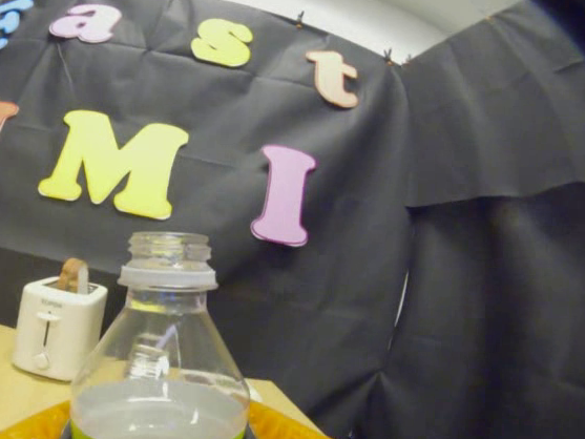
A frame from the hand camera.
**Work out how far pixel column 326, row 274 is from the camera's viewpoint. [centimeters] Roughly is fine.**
I'd say 89 cm.

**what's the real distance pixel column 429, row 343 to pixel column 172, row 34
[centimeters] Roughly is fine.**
roughly 124 cm

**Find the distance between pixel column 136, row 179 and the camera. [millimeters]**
Roughly 758 mm.

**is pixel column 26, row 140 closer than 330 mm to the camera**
nope

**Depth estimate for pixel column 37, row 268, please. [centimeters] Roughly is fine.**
It's roughly 61 cm from the lens.

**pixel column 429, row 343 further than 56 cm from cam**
yep

